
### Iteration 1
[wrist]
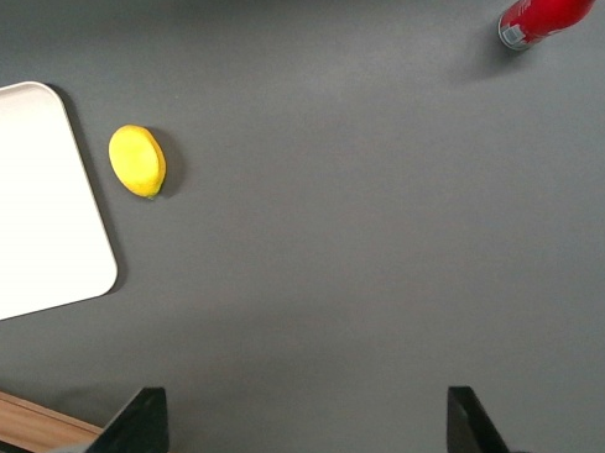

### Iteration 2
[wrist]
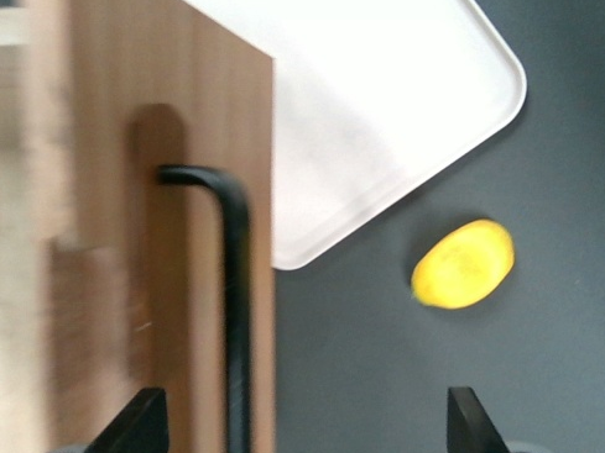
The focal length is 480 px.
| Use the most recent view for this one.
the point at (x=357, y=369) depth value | 42.6 centimetres. |
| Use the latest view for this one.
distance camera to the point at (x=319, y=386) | 44.2 centimetres. |
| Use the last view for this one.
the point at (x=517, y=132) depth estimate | 35.9 centimetres. |
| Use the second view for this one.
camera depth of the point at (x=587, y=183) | 34.4 centimetres. |
